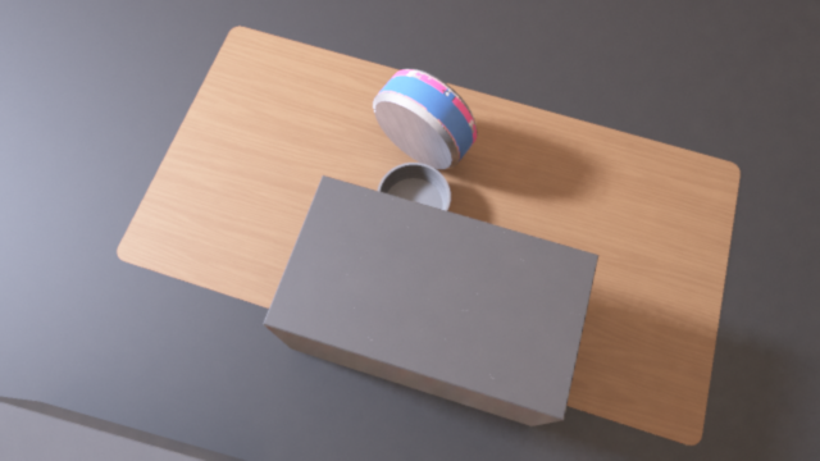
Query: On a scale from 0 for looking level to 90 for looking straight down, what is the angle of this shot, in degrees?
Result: 70
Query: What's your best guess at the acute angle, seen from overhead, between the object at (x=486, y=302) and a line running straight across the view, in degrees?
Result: 17
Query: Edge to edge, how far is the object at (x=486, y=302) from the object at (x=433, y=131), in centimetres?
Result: 6.4
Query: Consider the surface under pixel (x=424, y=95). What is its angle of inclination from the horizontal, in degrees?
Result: 1
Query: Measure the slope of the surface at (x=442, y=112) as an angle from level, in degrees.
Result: 26
